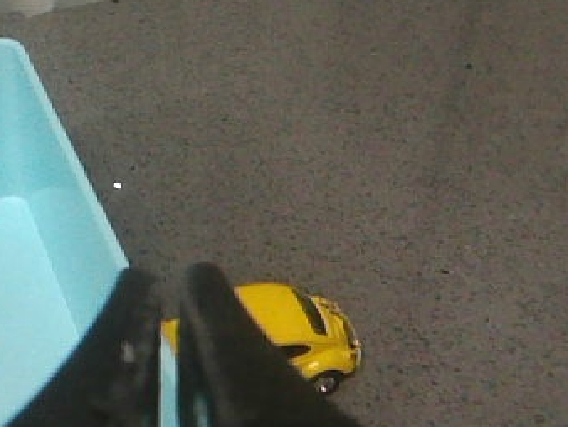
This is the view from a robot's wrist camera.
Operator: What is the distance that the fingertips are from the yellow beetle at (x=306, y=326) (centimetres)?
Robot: approximately 26.7cm
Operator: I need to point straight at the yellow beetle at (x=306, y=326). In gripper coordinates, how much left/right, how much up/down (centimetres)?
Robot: 6.6cm to the right, 14.0cm down
